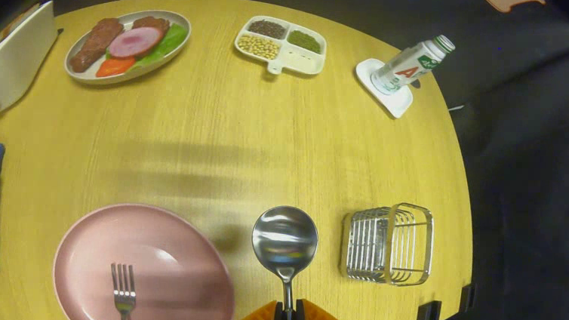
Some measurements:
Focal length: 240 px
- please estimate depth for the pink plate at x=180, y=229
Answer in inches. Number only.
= 8.5
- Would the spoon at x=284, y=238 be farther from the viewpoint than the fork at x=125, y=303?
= No
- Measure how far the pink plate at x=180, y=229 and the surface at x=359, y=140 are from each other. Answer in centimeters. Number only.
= 30.8
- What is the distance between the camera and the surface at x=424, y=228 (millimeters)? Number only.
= 374
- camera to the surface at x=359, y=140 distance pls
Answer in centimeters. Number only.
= 39.0
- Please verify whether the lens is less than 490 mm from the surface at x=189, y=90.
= Yes
